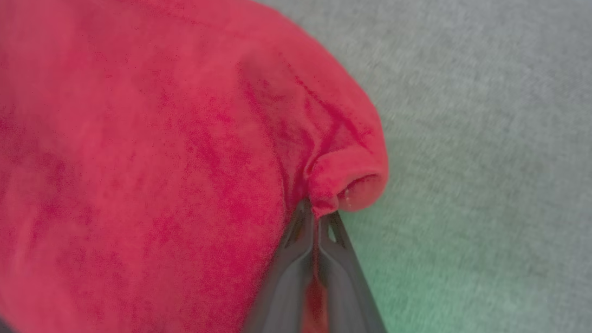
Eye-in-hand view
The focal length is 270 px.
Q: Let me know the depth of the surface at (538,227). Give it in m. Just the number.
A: 0.102
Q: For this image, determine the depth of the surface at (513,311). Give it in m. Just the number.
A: 0.103
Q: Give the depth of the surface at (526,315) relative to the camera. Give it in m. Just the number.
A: 0.103
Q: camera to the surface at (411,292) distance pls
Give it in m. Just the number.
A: 0.104
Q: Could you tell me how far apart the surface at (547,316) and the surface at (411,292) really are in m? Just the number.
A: 0.060
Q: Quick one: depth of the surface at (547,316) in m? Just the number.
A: 0.103
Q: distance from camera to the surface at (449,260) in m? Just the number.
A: 0.103
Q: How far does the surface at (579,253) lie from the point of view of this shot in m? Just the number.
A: 0.103
